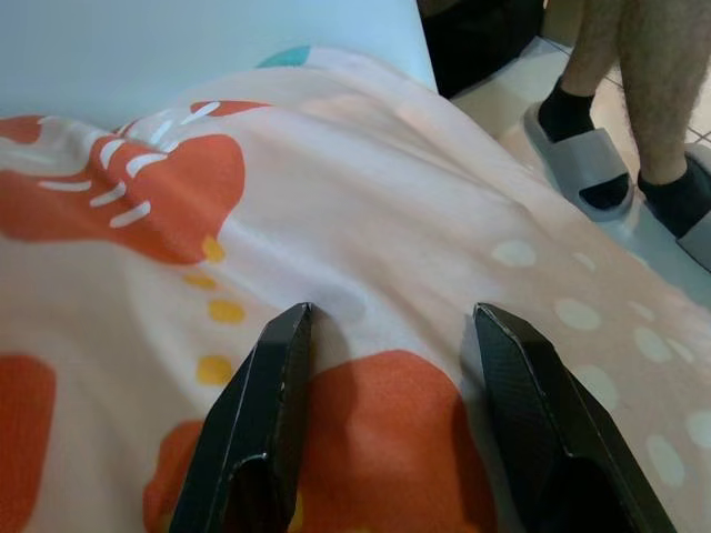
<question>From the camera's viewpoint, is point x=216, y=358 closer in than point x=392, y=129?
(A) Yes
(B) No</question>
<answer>(A)</answer>
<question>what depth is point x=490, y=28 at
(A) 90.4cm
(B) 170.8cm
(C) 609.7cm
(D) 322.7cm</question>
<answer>(A)</answer>
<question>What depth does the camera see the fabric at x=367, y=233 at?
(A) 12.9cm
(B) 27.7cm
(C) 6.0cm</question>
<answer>(A)</answer>
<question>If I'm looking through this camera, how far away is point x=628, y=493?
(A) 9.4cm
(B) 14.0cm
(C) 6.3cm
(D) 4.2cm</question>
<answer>(C)</answer>
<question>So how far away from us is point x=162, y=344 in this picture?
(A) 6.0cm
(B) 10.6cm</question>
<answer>(B)</answer>
